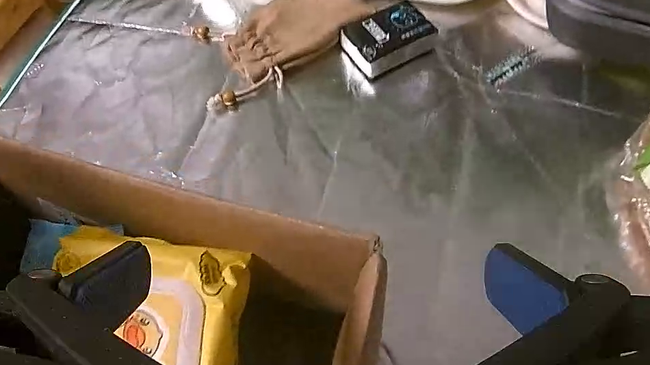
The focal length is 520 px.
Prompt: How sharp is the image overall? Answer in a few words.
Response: Somewhat soft and grainy

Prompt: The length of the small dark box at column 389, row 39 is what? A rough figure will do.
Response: Judging from the image, the small dark box at column 389, row 39 is about 8 cm long.

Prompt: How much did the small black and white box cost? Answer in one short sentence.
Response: I can't tell its price from the photo.

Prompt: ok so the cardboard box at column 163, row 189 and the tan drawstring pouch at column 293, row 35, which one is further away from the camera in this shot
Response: From the camera's viewpoint, the farther of the cardboard box at column 163, row 189 and the tan drawstring pouch at column 293, row 35 is the tan drawstring pouch.

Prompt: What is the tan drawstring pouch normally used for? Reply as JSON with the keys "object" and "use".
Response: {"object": "tan drawstring pouch", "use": "holding and carrying small items"}

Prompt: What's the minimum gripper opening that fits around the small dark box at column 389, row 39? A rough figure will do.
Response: A gripper closing on the small dark box at column 389, row 39 needs an opening of about 5 cm.

